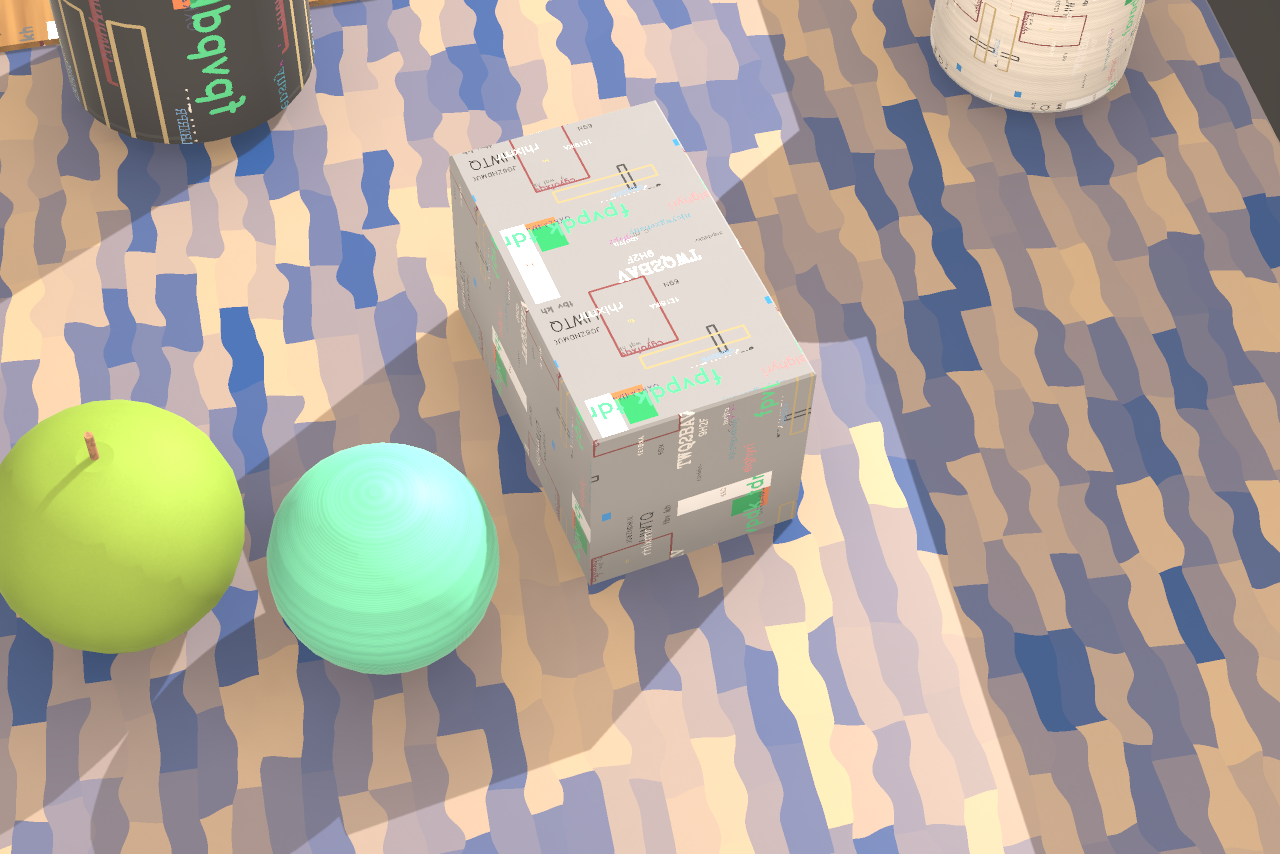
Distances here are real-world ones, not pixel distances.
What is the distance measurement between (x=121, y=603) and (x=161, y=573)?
14 millimetres

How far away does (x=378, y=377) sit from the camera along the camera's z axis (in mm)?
699

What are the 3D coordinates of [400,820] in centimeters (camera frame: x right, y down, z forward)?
(-6.8, 11.1, 60.3)

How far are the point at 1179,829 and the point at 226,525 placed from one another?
285 millimetres

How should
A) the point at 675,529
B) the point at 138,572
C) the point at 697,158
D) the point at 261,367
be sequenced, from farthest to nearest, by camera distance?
the point at 697,158 > the point at 261,367 > the point at 675,529 > the point at 138,572

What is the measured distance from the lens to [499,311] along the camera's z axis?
657 millimetres

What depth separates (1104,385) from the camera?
0.70 m

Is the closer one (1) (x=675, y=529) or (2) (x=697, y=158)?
(1) (x=675, y=529)

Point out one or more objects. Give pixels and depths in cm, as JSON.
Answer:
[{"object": "ball", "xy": [383, 558], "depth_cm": 58.3}]

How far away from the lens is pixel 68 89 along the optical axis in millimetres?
775

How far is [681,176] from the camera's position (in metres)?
0.66

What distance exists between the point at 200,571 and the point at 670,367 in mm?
145

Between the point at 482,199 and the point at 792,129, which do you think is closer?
the point at 482,199

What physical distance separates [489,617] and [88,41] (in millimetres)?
246

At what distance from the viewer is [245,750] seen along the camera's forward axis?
615 mm

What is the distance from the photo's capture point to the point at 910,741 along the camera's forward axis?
623 mm

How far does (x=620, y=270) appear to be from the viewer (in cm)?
63.2

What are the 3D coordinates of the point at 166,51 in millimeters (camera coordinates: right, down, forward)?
(-158, -126, 713)
